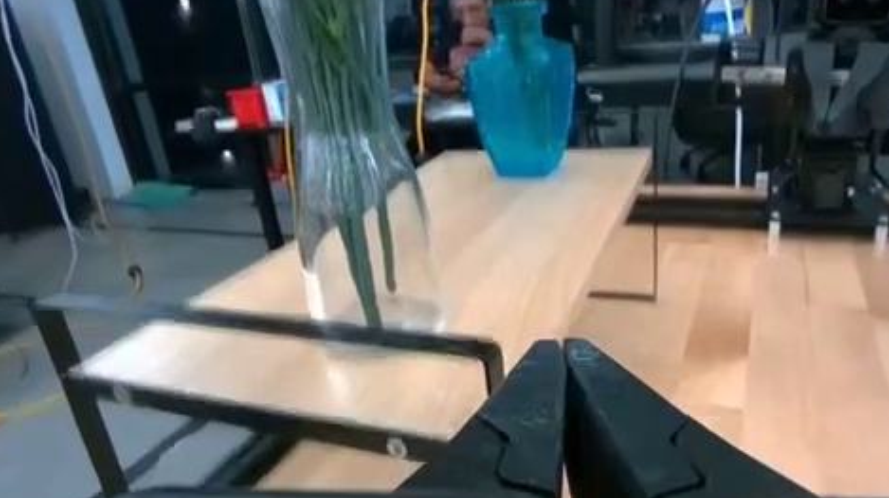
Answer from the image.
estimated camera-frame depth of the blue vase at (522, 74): 0.45 metres
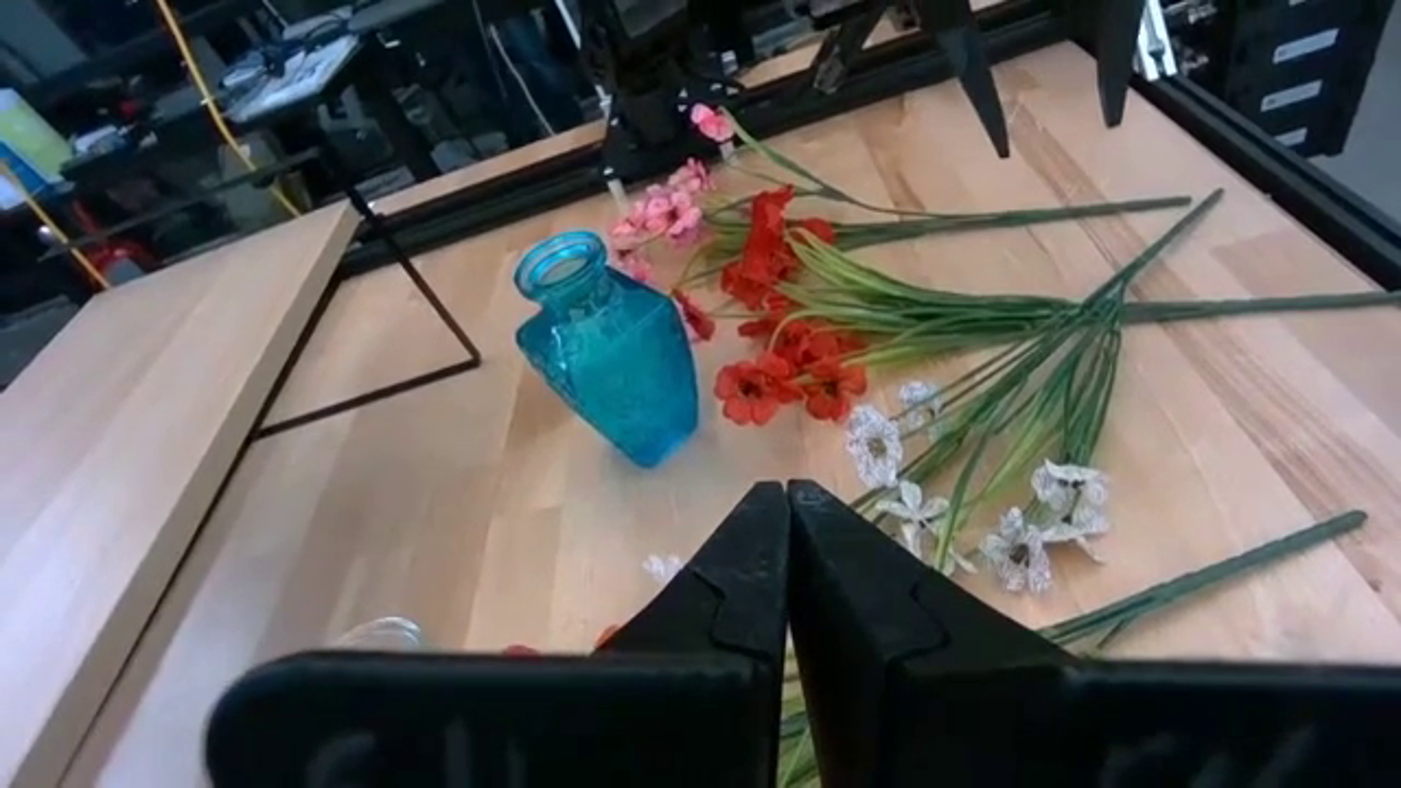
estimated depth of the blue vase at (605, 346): 0.35 metres
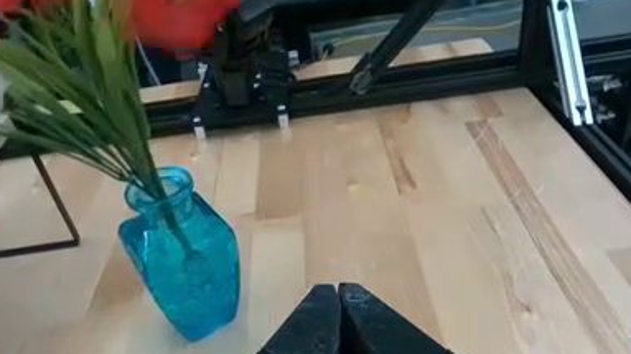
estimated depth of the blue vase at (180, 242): 0.36 metres
